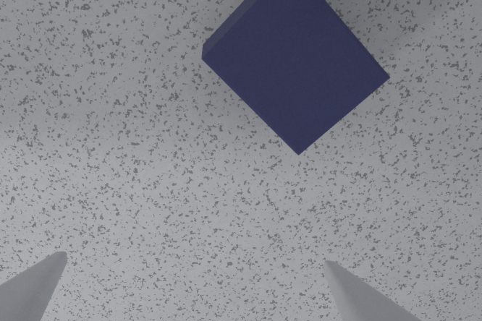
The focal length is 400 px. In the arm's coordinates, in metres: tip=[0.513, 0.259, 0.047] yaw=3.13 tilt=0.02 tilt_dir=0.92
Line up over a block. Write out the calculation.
Block: at (293, 66)
Spot straight below the gripper: (201, 132)
Offset right in the image: about 0.032 m
Offset up in the image: about 0.040 m
Image right, in the arm's axes = (cos(yaw), sin(yaw)) = (cos(3.13), sin(3.13)) = (-1.000, 0.012)
Image up, in the arm's axes = (-sin(yaw), cos(yaw)) = (-0.012, -1.000)
Move = offset right * image right + offset up * image up = 0.032 * (-1.000, 0.012) + 0.040 * (-0.012, -1.000) = (-0.032, -0.040) m
New position = tip + move = (0.513, 0.259) + (-0.032, -0.040) = (0.481, 0.219) m
Distance to move = sqrt((-0.032)^2 + (-0.040)^2) = 0.051 m
Lined up before the move (within 0.02 m)? 0.051 >= 0.02, so no
